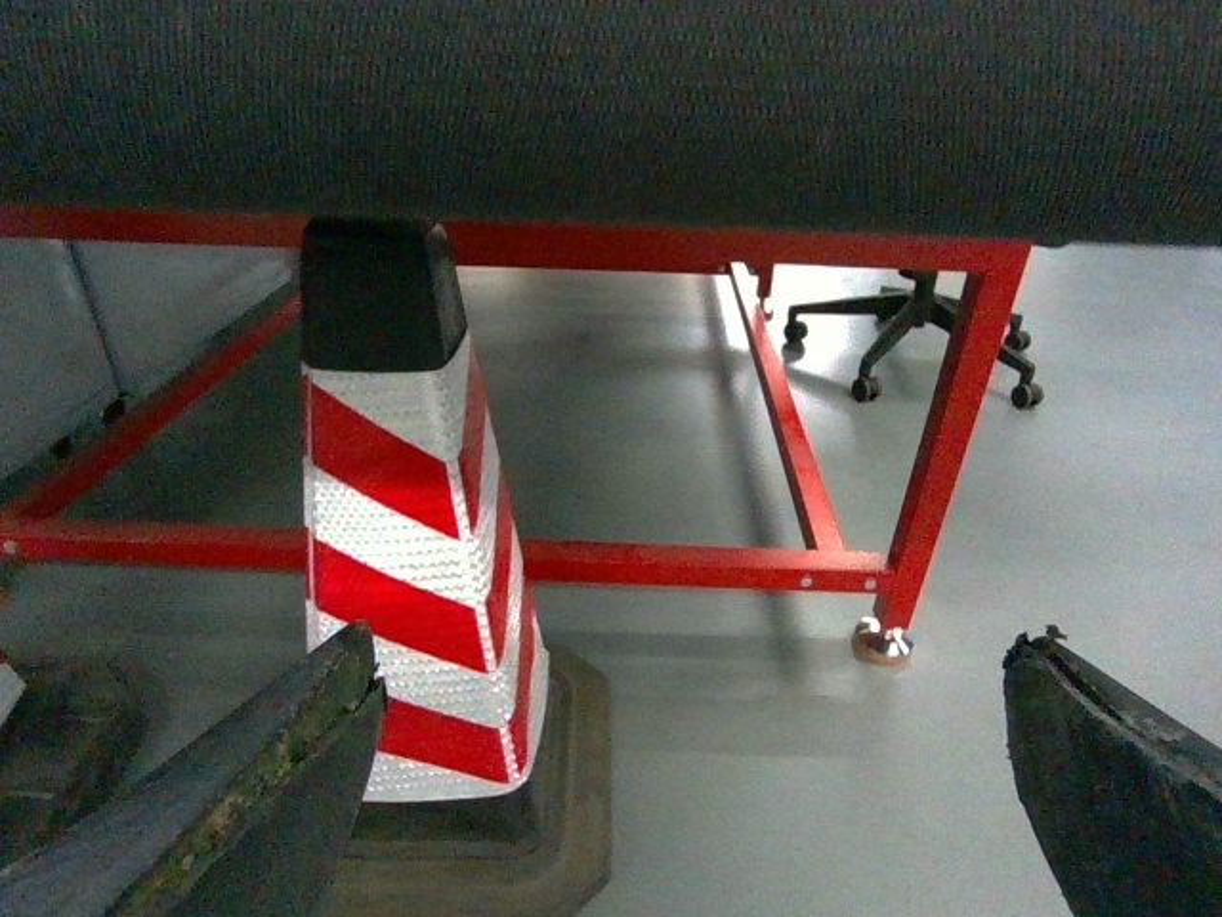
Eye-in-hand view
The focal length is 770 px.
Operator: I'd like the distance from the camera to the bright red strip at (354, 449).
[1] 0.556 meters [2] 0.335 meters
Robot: 1
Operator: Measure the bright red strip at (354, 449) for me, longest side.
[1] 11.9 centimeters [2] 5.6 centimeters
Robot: 1
